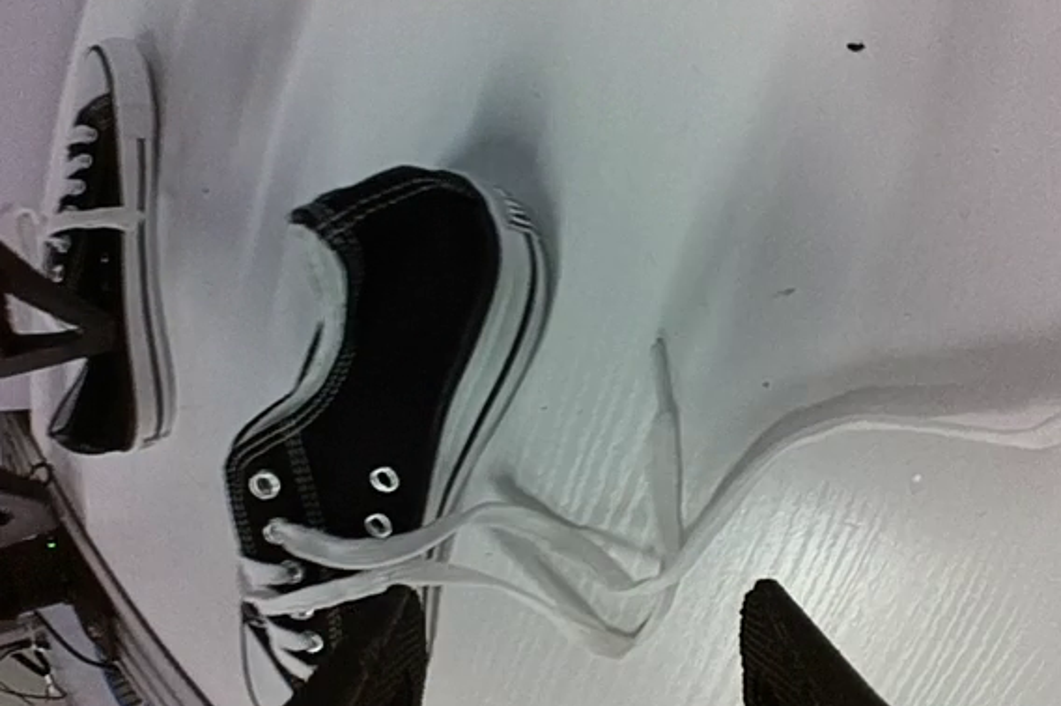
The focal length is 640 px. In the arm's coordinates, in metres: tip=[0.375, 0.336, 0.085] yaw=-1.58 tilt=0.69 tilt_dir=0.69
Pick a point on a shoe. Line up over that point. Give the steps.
Shoe: at (98, 238)
Spot straight below the gripper: (736, 487)
Error right in the image ≈ -0.328 m
Error up in the image ≈ 0.089 m
Image right, in the arm's axes = (cos(yaw), sin(yaw)) = (cos(-1.58), sin(-1.58)) = (-0.009, -1.000)
Image up, in the arm's axes = (-sin(yaw), cos(yaw)) = (1.000, -0.009)
Move = error right × image right + error up × image up = -0.328 × (-0.009, -1.000) + 0.089 × (1.000, -0.009) = (0.092, 0.327) m
Target = tip + move = (0.375, 0.336) + (0.092, 0.327) = (0.467, 0.663) m
Distance to move = √(0.092² + 0.327²) = 0.340 m
Already lined up (within 0.02 m)? 0.340 ≥ 0.02, so no
